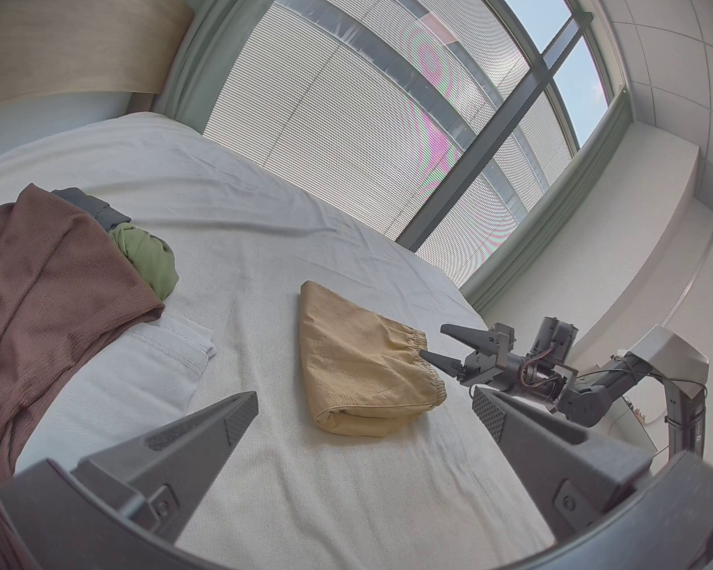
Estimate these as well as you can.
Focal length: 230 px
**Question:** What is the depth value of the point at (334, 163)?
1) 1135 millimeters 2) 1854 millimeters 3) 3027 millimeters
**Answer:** 1) 1135 millimeters

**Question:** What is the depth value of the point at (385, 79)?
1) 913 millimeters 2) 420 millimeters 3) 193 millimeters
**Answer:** 1) 913 millimeters

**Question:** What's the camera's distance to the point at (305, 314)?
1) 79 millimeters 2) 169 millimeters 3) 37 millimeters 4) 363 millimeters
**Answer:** 4) 363 millimeters

